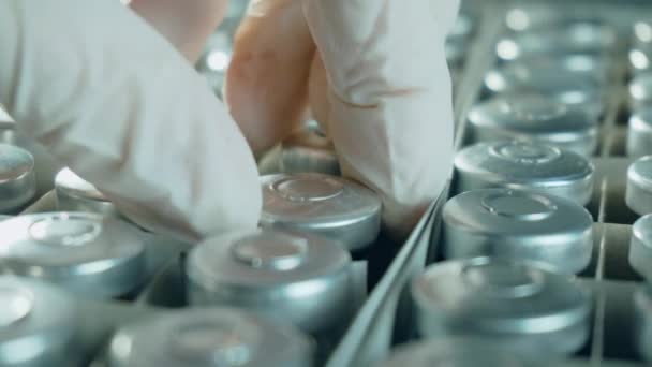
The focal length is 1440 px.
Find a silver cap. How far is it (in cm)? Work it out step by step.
Pixel: (504, 305)
Edges: (412, 290), (588, 320)
Apparent size = sqrt((588 - 412)^2 + (320 - 290)^2) = 179 px
Real size ≈ 2.0 cm
Distance from the camera = focal length * real size / apparent size = 1440 * 2.0 / 179 = 16.1 cm
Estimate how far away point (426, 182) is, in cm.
20.3
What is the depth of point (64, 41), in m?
0.173
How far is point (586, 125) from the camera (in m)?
0.241
